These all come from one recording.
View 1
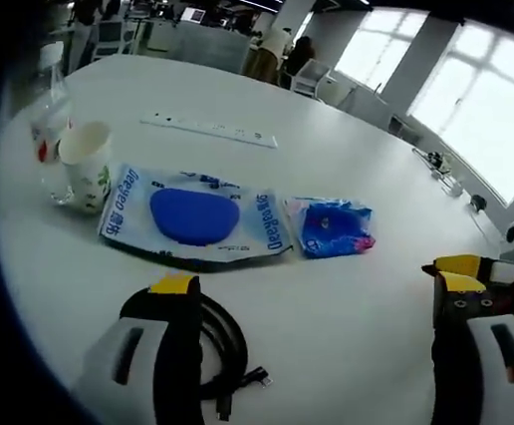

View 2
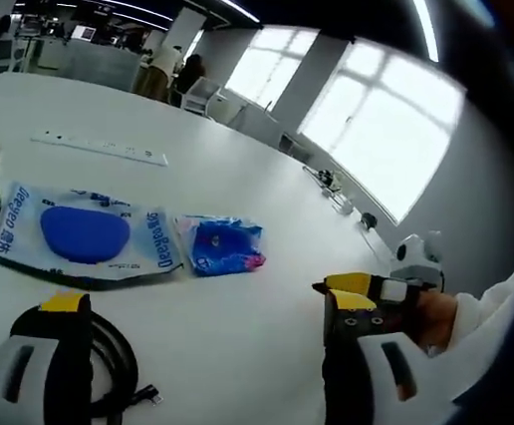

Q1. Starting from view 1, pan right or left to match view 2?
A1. Right

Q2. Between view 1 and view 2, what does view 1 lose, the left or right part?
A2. Right

